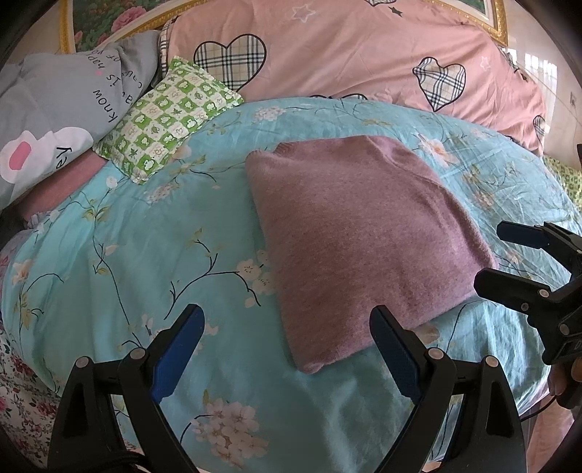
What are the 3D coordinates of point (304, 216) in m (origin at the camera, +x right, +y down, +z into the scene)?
(0.015, -0.024, 0.191)

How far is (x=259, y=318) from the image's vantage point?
188mm

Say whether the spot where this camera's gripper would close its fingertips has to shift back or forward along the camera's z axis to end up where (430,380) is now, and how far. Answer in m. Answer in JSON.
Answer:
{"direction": "back", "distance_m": 0.076}

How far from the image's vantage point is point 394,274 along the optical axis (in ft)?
0.51

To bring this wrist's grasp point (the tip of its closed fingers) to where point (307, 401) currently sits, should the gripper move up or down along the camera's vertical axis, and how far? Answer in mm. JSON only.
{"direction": "down", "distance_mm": 84}

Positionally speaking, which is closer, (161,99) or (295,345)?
(295,345)

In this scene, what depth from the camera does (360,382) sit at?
5.68 inches

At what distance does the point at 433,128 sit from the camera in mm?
416

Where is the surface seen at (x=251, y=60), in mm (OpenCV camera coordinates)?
(-90, -476, 429)

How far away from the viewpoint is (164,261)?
23.5 cm

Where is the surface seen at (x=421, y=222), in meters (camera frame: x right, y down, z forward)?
(0.122, -0.021, 0.178)

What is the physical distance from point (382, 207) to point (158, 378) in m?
0.20

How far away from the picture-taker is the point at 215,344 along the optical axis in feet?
0.56

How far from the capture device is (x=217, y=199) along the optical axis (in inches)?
12.19

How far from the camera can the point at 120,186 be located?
0.38m

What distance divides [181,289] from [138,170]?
13.70 inches

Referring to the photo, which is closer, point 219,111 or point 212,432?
point 212,432

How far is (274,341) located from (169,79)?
63.2 centimetres

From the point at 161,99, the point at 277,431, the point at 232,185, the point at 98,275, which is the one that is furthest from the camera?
the point at 161,99

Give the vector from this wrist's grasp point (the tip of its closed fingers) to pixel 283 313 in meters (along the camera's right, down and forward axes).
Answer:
(-0.002, 0.019, 0.041)

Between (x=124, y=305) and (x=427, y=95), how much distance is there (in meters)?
0.80

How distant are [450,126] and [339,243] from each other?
56.3 cm

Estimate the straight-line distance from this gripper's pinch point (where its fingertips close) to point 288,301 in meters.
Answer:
0.04

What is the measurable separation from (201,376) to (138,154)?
0.46 meters

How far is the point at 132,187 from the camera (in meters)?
0.37

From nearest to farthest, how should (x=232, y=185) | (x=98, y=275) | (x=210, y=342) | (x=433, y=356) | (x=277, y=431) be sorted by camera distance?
(x=433, y=356), (x=277, y=431), (x=210, y=342), (x=98, y=275), (x=232, y=185)

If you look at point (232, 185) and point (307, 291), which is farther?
point (232, 185)
